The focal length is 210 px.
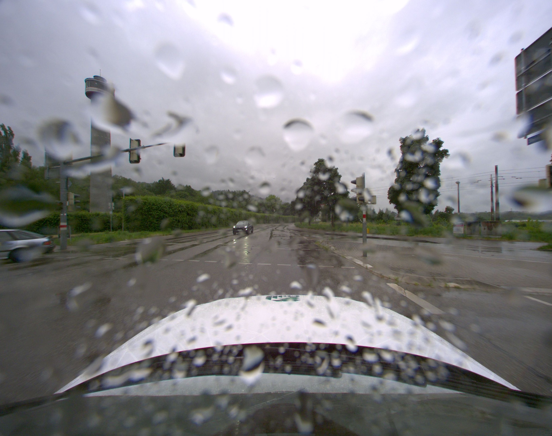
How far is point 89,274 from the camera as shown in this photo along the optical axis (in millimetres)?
5985

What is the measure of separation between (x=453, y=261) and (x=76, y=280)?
11625 millimetres

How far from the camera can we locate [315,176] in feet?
87.4

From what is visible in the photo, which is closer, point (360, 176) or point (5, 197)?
point (360, 176)

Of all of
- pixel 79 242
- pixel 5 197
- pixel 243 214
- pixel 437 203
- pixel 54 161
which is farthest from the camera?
pixel 5 197

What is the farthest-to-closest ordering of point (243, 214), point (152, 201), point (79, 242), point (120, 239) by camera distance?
point (243, 214) → point (152, 201) → point (120, 239) → point (79, 242)

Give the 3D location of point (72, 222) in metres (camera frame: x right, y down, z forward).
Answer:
(-23.40, 0.61, 23.35)

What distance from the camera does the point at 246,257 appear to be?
843 cm

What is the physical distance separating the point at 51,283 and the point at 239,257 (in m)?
5.20

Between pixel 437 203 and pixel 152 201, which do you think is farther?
pixel 152 201

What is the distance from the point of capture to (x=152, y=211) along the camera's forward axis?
2308 centimetres

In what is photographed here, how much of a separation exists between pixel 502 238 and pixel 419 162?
7975 mm

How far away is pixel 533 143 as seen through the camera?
5.72 m

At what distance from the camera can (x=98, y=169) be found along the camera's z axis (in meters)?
58.7

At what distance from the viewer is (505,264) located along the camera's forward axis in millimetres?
6858

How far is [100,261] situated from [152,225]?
56.2ft

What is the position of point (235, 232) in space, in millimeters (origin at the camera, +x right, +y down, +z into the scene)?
(-4876, 1732, 22796)

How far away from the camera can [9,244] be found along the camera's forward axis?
26.9ft

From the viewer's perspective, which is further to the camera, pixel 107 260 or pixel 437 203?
pixel 437 203

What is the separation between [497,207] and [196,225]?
35.4 meters

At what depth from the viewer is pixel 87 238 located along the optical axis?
16261mm

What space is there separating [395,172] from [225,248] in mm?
18441

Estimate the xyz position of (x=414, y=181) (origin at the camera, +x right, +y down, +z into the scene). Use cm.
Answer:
(1186, -310, 1816)
